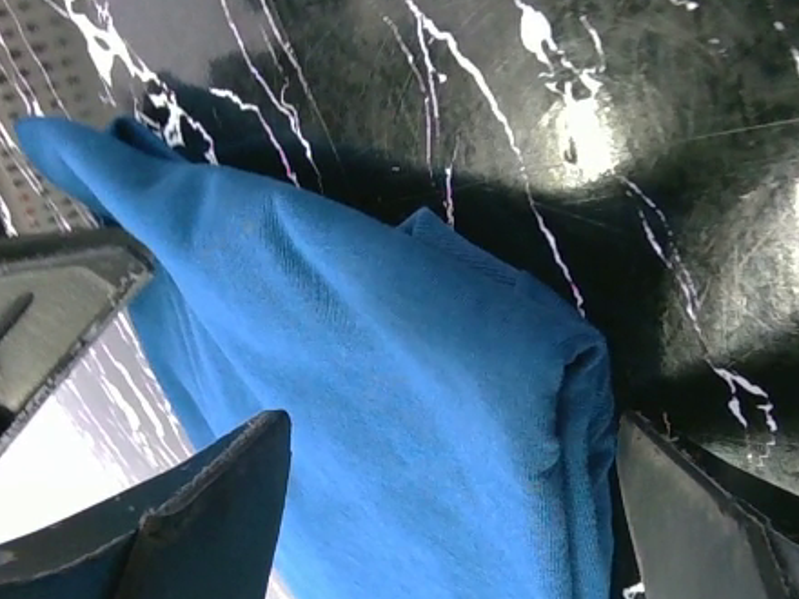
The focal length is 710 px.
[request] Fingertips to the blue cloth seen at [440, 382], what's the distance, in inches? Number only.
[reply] 0.4
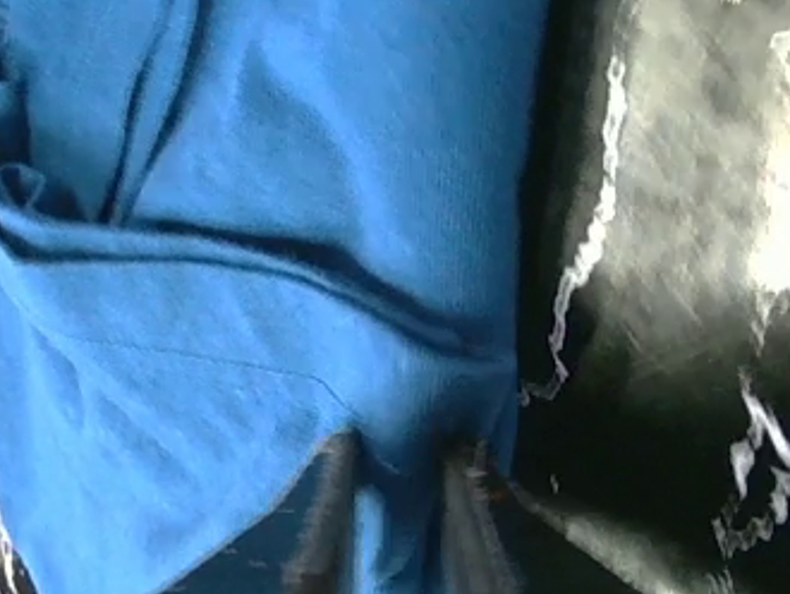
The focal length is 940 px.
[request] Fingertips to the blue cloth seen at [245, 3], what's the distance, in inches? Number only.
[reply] 3.2
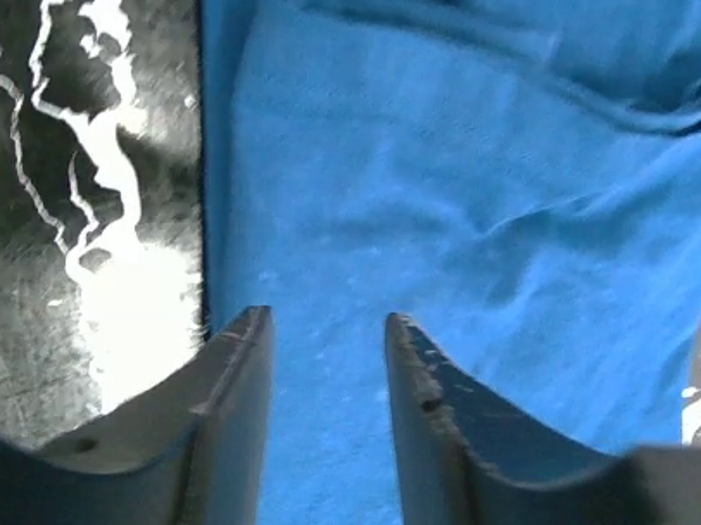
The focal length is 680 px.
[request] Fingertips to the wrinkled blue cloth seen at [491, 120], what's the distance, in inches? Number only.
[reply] 3.7
